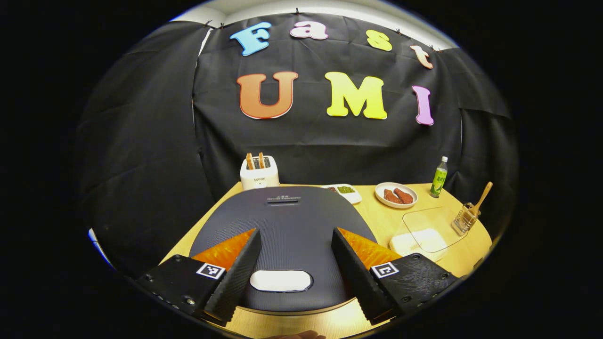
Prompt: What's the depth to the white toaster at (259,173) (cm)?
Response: 43.2 cm

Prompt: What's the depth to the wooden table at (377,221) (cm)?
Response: 41.5 cm

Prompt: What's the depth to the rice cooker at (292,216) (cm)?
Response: 18.7 cm

